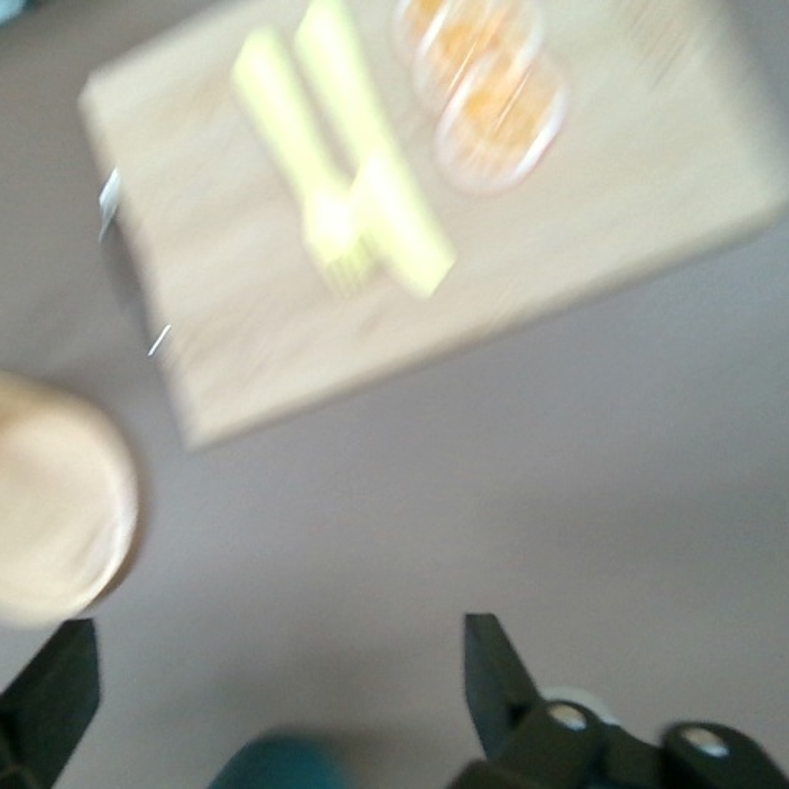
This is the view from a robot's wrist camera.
Counting only the direction the gripper points, the cutting board at (669, 163) is ahead of the jaw tips by 169 mm.
Measured against the claw, the cutting board at (669, 163) lies right.
The up/down offset of the cutting board at (669, 163) from the tool axis, in the gripper's own frame, is 158 mm up.
